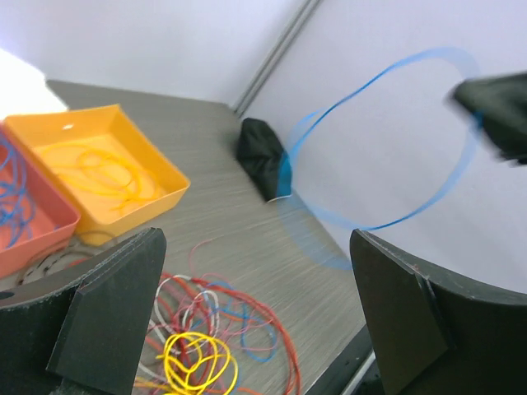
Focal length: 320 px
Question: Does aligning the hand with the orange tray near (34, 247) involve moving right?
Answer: no

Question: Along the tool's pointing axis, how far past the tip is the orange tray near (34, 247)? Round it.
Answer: 10 cm

